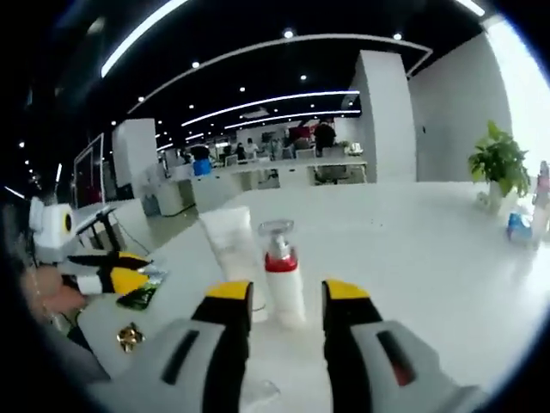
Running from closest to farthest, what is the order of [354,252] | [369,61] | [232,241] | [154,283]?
[232,241]
[354,252]
[154,283]
[369,61]

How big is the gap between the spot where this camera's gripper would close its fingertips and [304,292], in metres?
0.151

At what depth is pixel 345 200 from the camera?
48.3 centimetres

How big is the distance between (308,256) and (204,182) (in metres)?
2.704

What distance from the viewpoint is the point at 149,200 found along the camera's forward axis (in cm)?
321.1

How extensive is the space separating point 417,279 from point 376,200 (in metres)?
0.270

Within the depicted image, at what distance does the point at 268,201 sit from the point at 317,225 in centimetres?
25.9

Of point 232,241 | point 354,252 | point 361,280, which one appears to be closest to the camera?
point 232,241

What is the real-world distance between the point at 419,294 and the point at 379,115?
8.123 feet

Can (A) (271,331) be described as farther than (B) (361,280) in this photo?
No

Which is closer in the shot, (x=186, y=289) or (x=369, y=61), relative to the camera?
(x=186, y=289)

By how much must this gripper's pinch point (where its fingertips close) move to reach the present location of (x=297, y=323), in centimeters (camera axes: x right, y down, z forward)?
(0.8, 10.6, 7.4)

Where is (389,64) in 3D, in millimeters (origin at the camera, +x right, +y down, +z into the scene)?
(1462, -1890, 1592)

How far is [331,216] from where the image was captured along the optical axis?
0.428 metres

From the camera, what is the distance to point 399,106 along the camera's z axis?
6.040ft

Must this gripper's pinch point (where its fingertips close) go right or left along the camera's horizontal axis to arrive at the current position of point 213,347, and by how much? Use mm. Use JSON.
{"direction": "left", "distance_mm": 37}

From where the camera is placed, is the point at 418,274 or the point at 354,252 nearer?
the point at 418,274

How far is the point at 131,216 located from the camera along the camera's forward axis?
5.079ft

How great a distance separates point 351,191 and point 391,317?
405 mm

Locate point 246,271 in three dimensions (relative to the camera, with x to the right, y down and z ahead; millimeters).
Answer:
(-43, 80, 195)

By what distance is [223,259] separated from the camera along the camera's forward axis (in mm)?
189

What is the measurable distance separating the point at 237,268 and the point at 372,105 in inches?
99.91

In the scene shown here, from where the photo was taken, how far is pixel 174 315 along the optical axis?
0.808ft

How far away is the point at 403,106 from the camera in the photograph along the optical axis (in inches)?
71.73

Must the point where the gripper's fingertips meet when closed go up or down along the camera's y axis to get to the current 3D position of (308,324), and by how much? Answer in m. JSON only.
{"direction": "down", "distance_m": 0.106}

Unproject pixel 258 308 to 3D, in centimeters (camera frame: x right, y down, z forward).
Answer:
(-3.4, 14.6, 21.7)

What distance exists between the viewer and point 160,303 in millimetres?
278
